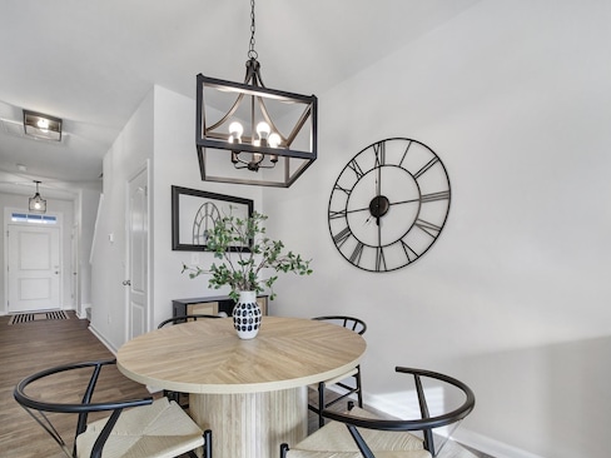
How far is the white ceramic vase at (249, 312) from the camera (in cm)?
151.1
